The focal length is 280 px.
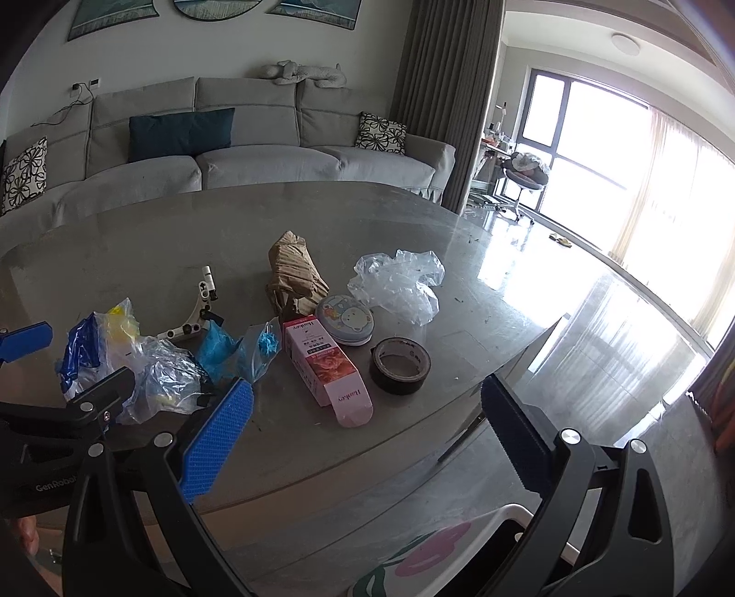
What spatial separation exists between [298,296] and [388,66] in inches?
110.59

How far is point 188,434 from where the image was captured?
6.8 cm

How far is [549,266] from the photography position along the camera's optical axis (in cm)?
185.1

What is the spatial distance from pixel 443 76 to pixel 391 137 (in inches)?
31.77

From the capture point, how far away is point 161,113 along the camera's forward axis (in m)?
1.067

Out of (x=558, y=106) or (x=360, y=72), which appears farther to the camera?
(x=558, y=106)

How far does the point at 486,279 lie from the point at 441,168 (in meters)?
1.753

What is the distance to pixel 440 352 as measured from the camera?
0.266 metres

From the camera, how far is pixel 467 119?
5.800 ft

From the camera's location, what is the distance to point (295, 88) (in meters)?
1.552

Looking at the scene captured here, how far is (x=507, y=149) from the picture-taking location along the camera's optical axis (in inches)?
110.51

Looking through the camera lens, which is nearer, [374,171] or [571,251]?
[374,171]

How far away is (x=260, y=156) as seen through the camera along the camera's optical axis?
3.914ft

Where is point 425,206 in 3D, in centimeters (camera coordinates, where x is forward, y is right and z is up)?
(70.7, 15.4, 25.7)

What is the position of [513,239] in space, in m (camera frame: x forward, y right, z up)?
(2.193, 1.277, 0.563)

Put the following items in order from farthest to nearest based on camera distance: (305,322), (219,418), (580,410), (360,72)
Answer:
(360,72) > (580,410) > (305,322) > (219,418)

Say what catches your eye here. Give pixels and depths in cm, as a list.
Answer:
- pink carton [326,367]: 19.2 cm
- black tape roll [399,364]: 23.8 cm

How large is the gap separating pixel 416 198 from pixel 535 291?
18.71 inches
